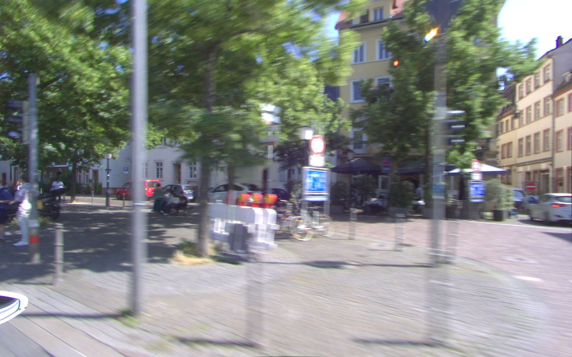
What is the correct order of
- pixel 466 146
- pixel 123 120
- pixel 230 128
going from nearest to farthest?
pixel 230 128 → pixel 123 120 → pixel 466 146

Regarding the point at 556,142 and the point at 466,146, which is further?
the point at 556,142

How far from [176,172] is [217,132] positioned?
28.4m

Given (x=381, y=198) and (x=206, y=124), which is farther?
(x=381, y=198)

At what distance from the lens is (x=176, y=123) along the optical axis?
538 cm

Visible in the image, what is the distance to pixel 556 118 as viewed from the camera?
91.0 ft

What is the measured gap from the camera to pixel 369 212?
646 inches

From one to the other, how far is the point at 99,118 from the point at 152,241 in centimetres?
767

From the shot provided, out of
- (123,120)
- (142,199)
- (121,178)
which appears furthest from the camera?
(121,178)

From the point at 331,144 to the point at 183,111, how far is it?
11637 millimetres

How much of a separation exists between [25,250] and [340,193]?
45.9 ft

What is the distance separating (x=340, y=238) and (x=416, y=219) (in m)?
7.56

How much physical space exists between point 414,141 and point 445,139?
993 centimetres

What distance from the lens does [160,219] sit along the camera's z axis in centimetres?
1216

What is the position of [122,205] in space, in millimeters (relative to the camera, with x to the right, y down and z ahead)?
(-10850, 1390, 19424)

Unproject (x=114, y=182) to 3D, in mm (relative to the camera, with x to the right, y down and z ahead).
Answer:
(-20623, -142, 35051)

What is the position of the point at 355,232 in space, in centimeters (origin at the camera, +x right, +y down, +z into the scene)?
(238, 163, 1009)

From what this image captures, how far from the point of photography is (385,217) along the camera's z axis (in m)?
14.9

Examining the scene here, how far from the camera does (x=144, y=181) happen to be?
11.1ft

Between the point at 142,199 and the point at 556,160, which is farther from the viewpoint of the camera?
the point at 556,160

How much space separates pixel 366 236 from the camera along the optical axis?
30.7ft

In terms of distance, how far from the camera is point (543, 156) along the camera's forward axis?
2989 cm

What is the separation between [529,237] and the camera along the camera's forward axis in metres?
8.78
